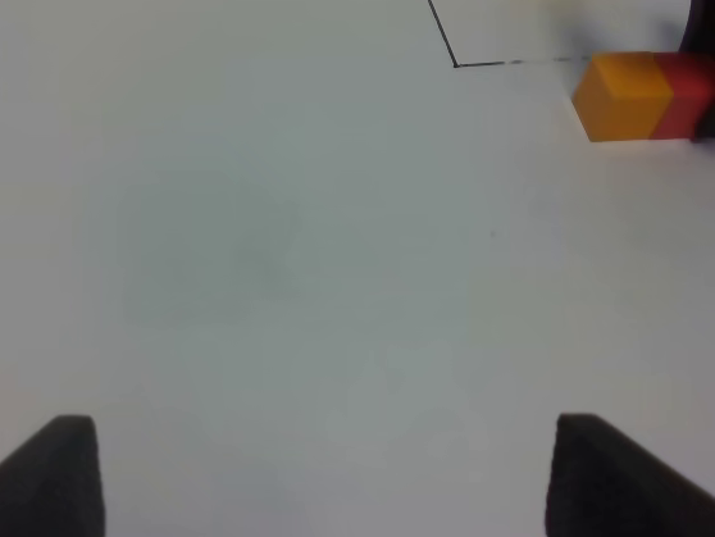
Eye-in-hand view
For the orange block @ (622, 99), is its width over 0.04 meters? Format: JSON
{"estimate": true}
